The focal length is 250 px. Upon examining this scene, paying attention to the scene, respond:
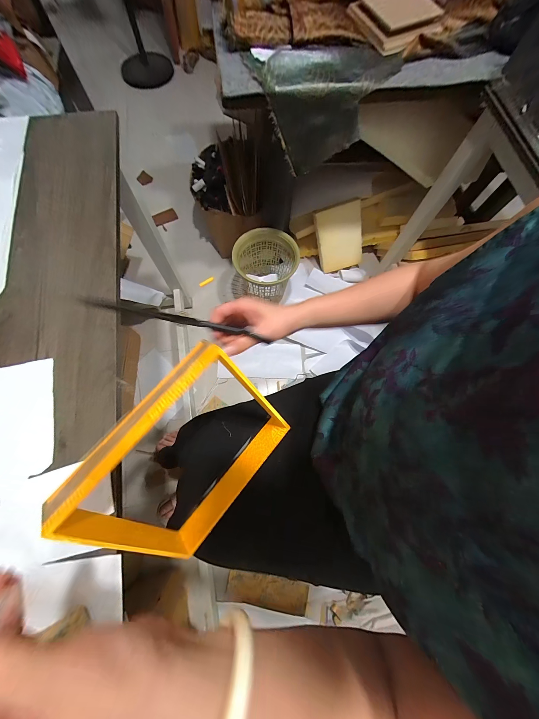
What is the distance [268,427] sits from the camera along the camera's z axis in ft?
1.389

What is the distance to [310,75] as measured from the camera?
0.598 m

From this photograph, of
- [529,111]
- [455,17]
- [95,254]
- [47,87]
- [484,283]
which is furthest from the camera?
[47,87]

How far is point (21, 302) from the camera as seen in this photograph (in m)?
0.401

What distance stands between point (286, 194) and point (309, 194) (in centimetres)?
10.2

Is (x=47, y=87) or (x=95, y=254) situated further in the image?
(x=47, y=87)

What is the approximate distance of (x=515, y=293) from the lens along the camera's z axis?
184 mm

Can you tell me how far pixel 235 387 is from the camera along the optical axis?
1081mm

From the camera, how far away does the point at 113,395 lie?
0.365 meters

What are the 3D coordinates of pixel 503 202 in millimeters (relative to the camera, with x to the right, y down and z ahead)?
(1033, -691, 1102)

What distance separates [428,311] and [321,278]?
1.102 m

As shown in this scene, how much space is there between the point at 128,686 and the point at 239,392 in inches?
37.92

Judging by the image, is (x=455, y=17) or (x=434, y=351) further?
(x=455, y=17)

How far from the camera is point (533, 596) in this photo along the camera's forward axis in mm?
131

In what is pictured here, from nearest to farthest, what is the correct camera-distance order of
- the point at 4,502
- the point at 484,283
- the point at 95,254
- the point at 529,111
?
the point at 484,283, the point at 4,502, the point at 95,254, the point at 529,111

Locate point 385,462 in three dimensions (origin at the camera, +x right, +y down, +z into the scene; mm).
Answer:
(112, 99, 242)

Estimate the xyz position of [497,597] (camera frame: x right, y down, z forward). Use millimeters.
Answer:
(131, 137, 144)

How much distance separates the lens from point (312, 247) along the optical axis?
51.88 inches

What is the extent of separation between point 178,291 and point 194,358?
2.800 feet

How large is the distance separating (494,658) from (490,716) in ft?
0.092

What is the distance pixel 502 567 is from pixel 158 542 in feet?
1.163

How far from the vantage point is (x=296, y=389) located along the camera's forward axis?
0.536 meters

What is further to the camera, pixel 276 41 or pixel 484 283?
pixel 276 41
